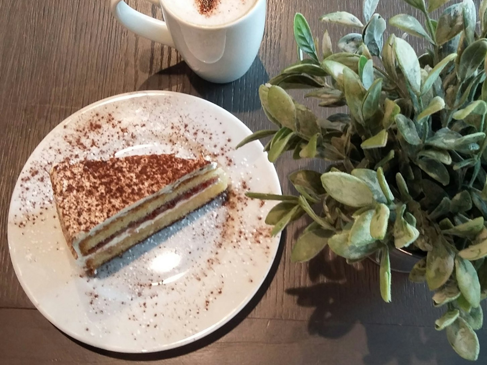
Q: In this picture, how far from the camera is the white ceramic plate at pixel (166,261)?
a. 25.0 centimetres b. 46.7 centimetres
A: b.
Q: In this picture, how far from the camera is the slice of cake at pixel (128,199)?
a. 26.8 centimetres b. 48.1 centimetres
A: b.
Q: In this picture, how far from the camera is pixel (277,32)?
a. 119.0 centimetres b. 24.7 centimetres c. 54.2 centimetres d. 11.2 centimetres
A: c.
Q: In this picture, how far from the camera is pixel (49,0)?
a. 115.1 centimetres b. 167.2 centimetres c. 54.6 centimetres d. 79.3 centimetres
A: c.
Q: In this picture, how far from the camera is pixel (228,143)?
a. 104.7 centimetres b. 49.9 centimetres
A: b.
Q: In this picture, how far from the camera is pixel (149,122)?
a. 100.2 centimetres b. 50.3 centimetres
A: b.
